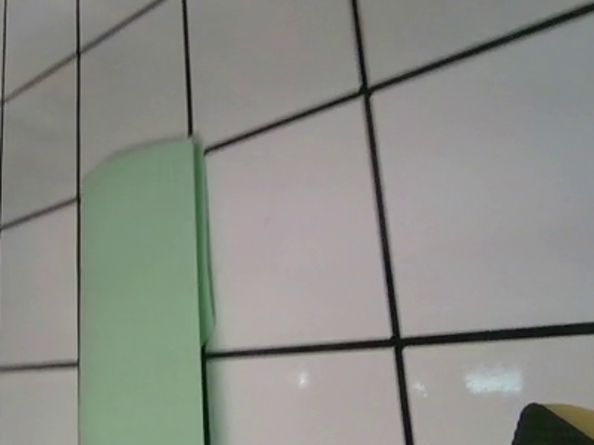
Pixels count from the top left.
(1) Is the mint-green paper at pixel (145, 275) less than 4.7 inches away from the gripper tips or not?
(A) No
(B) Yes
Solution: (A)
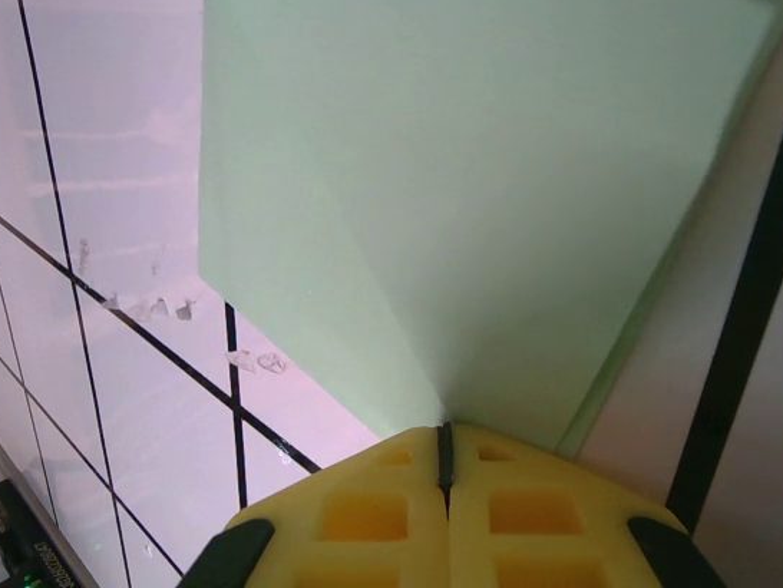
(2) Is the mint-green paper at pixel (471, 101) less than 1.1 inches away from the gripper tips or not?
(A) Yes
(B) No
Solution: (B)
